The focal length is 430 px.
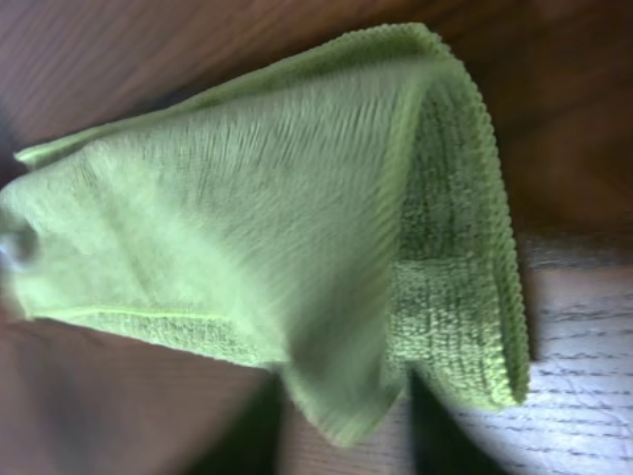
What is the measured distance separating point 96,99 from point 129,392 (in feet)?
0.606

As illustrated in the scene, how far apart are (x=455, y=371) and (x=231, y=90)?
4.61 inches

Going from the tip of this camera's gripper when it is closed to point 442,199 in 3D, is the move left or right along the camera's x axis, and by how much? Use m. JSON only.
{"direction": "right", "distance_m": 0.027}

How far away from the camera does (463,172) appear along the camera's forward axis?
102 millimetres

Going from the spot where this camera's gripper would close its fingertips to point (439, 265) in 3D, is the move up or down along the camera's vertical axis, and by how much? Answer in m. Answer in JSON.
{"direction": "up", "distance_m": 0.027}

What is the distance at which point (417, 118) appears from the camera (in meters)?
0.099

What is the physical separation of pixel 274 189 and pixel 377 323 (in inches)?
1.91

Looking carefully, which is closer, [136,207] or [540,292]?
[540,292]

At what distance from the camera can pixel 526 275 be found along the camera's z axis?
10.9cm

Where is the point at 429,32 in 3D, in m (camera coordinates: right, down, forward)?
(0.029, -0.052, 0.107)

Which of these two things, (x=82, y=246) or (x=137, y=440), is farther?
(x=137, y=440)

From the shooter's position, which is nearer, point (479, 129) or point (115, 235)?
point (479, 129)

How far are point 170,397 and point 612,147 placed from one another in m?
0.248

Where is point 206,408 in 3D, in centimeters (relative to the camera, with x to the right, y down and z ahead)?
(-5.8, 9.1, 23.0)

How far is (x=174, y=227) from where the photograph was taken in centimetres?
16.8

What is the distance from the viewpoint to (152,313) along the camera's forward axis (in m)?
0.209

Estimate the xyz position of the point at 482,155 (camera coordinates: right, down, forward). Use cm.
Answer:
(4.0, -2.0, 10.0)

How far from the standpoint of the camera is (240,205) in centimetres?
13.7

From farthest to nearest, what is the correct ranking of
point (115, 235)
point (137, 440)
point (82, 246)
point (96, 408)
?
point (96, 408), point (137, 440), point (82, 246), point (115, 235)

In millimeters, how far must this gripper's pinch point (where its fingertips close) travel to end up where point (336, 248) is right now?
35

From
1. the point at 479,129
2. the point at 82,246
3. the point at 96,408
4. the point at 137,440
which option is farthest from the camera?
the point at 96,408

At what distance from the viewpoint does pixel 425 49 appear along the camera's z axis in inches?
4.18

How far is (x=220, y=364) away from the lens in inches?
8.27

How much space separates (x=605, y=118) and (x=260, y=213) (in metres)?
0.093

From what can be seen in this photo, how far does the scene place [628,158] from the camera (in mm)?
90

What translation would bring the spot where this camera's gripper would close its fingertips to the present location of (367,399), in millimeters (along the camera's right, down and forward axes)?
(9, 9, 20)

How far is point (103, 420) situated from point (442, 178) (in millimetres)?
335
